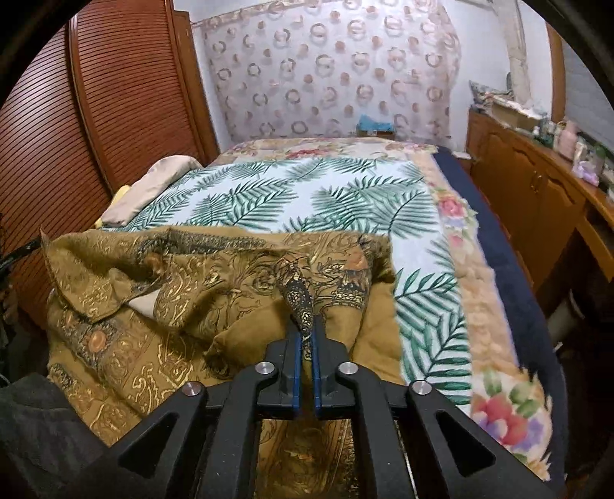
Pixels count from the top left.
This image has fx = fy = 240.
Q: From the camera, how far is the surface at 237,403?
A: 0.06 metres, roughly.
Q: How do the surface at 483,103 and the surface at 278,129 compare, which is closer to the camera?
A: Should be the surface at 483,103.
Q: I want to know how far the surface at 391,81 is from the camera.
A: Looks like 1.53 metres.
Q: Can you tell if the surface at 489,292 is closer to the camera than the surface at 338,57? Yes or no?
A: Yes
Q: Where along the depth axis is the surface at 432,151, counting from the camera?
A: It's 1.17 metres away.
